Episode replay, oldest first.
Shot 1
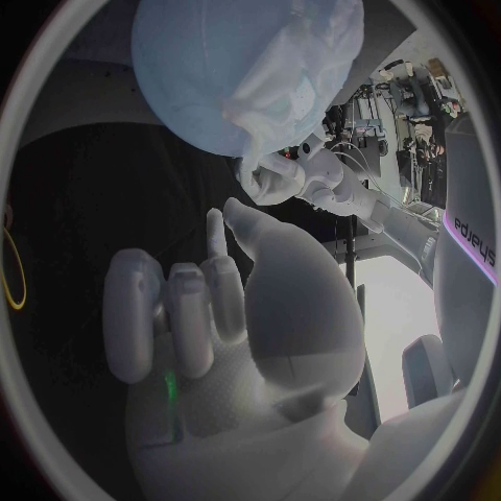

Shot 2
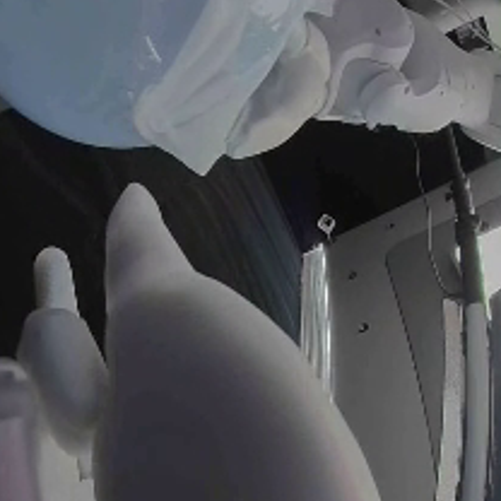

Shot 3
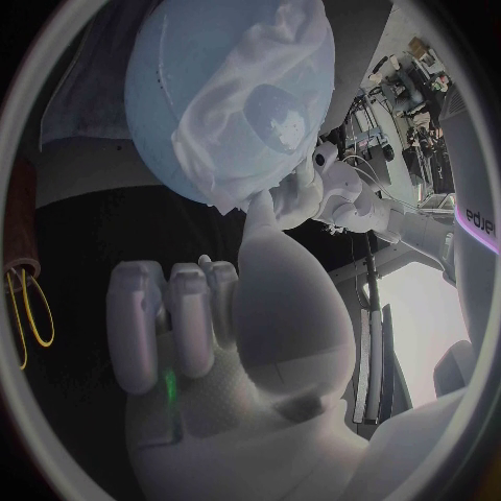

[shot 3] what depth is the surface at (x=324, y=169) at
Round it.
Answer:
It's about 0.2 metres away.
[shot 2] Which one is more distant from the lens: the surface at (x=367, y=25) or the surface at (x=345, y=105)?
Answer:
The surface at (x=345, y=105) is further.
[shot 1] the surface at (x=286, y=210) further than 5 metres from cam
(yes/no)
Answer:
No
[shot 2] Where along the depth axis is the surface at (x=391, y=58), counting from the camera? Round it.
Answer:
0.3 metres from the camera.
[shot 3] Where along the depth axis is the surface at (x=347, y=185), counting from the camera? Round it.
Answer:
About 0.2 metres.
